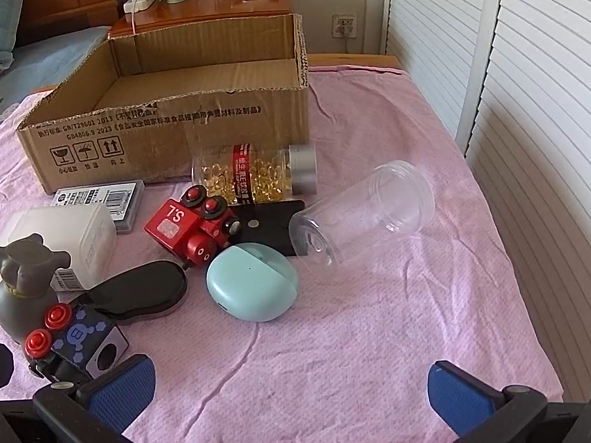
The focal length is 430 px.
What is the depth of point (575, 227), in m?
0.439
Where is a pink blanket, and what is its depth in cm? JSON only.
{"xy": [365, 340], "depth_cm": 25.0}
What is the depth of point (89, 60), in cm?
42.4
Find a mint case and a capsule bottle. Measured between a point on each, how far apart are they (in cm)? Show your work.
Mint case: at (253, 283), depth: about 25.5 cm
Capsule bottle: at (251, 172), depth: about 30.5 cm
Difference across the image: about 7.9 cm
Depth difference = 30.5 - 25.5 = 5.0 cm
Distance = sqrt(difference across the image^2 + depth difference^2) = sqrt(7.9^2 + 5.0^2) = 9.3 cm
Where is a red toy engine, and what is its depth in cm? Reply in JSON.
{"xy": [191, 226], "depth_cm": 27.5}
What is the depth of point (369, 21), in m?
1.294
